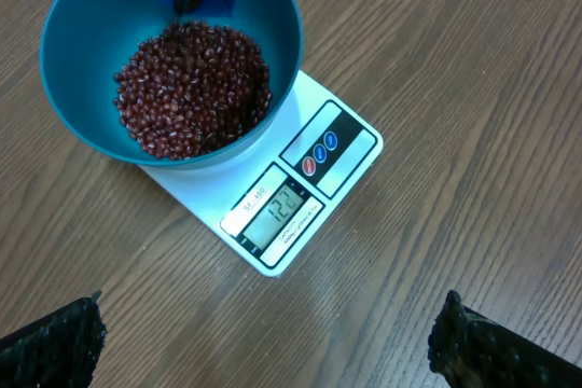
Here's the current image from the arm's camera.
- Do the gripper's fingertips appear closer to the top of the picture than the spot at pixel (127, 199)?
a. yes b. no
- b
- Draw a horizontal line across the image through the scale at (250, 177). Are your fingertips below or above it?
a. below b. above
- a
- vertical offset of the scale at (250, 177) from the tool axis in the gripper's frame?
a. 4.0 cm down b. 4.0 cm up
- a
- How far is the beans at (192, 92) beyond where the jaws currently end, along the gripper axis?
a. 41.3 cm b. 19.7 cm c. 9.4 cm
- b
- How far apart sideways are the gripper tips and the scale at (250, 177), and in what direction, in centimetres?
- 1.9 cm to the left.
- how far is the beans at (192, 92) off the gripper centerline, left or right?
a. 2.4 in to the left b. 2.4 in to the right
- a
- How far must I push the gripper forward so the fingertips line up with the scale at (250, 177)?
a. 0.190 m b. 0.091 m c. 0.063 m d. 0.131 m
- a
